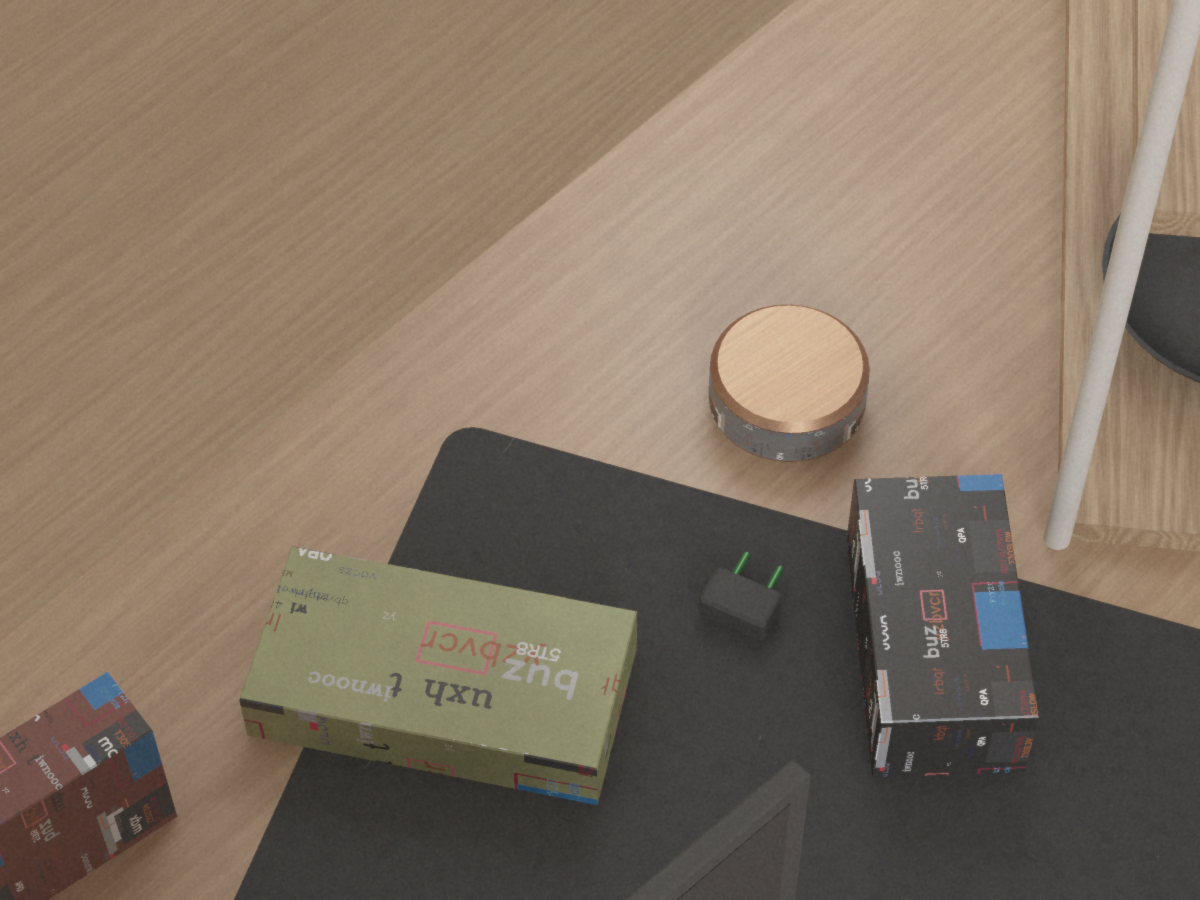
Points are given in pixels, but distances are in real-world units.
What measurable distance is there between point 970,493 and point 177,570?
0.410 meters

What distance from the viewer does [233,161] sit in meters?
2.806

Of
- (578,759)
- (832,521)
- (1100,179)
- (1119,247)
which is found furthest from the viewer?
(1100,179)

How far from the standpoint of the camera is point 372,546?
1.416m

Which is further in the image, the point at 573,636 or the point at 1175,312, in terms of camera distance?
the point at 1175,312

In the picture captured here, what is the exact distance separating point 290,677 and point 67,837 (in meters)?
0.133

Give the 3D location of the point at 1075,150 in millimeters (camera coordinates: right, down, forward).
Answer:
(271, -171, 1548)

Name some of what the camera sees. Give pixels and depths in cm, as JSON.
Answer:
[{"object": "box", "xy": [441, 674], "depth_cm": 132.8}]

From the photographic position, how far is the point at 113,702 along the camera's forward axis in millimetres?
1262

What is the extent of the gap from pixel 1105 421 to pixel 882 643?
21.1cm

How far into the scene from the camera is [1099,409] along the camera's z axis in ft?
4.301

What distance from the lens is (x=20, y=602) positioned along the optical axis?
2502 millimetres

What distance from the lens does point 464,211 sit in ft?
9.076

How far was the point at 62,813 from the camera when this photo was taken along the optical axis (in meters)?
1.254

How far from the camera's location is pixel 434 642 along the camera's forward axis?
1338 millimetres

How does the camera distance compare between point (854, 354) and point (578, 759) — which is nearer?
point (578, 759)

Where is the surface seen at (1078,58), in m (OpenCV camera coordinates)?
(0.280, -0.229, 1.588)

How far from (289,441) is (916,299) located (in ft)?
1.167
